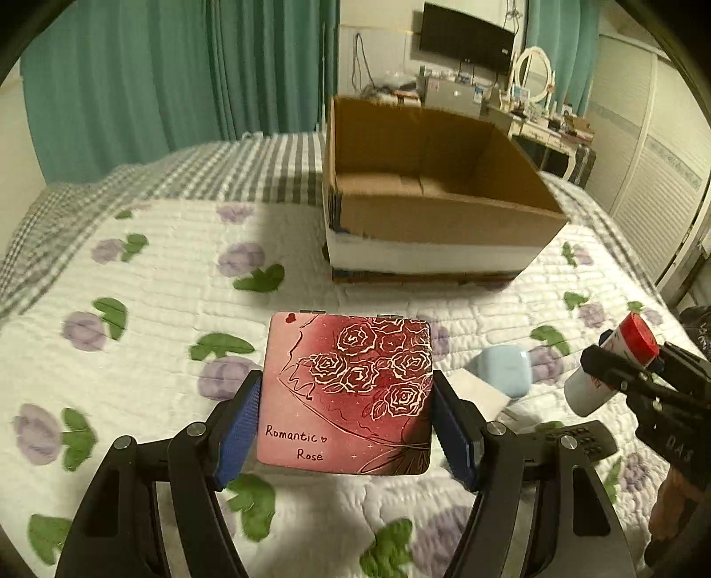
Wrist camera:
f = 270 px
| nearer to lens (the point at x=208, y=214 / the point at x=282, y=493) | the point at x=282, y=493 |
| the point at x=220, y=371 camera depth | 7.3 inches |
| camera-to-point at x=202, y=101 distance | 51.2 inches |
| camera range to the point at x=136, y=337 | 6.9 inches |
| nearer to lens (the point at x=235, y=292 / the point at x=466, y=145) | the point at x=235, y=292 |
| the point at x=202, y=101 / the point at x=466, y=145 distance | 75.8 inches |
